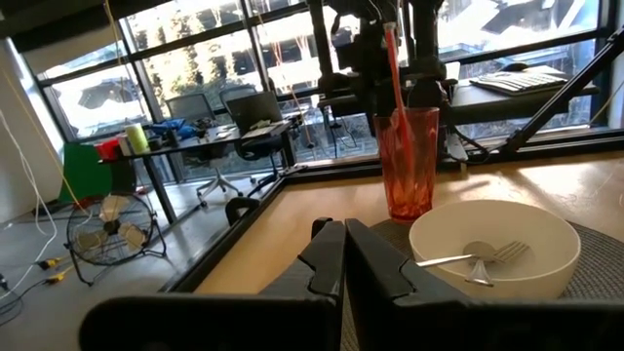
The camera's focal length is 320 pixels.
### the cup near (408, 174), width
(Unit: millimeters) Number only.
77

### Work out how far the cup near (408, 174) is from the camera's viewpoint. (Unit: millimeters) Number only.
464

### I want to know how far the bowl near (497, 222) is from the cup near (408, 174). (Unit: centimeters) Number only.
13.5

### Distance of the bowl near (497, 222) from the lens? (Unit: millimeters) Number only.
375

